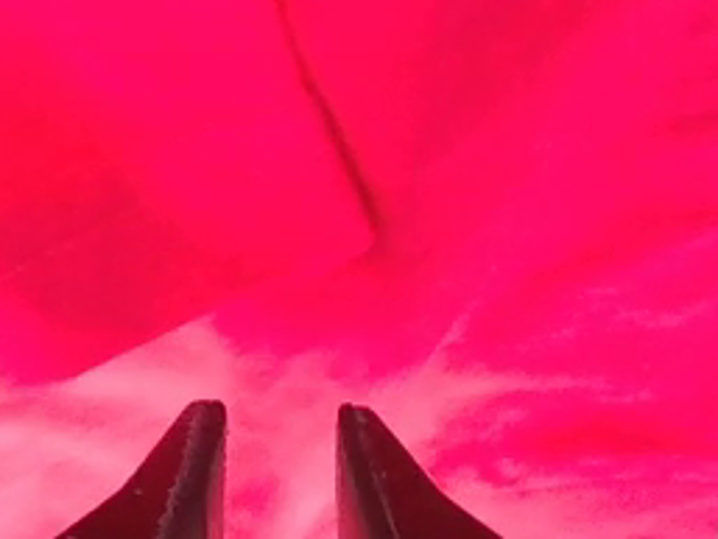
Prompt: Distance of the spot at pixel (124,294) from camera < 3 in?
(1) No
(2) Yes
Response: (1)

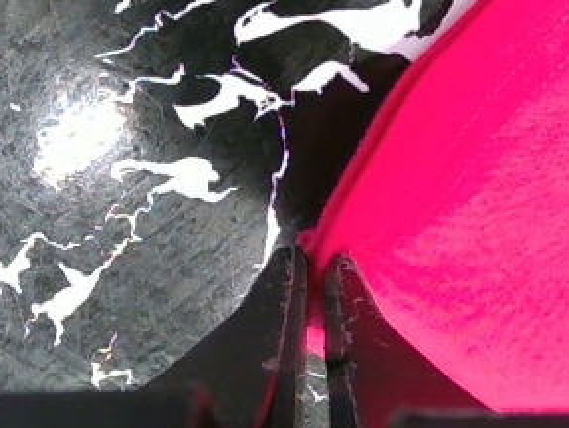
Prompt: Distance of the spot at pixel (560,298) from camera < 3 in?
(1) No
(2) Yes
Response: (1)

